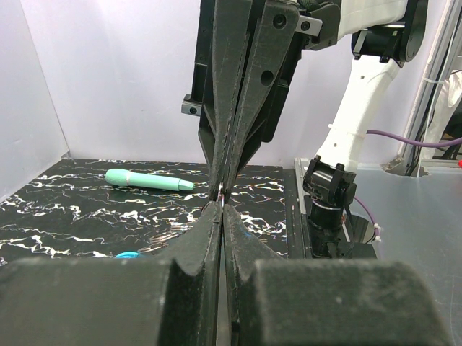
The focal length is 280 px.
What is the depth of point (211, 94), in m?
0.205
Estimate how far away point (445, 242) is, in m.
0.544
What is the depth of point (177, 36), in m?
0.714
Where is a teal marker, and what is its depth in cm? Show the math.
Pixel: (118, 176)
Edges: (105, 176), (193, 183)
Size in the image = √((193 - 105)² + (183 - 176)²) = 88 px
Actual size ≈ 23.3 cm
Distance from the camera = focal length × actual size / size in the image = 280 × 23.3 / 88 = 74.1 cm
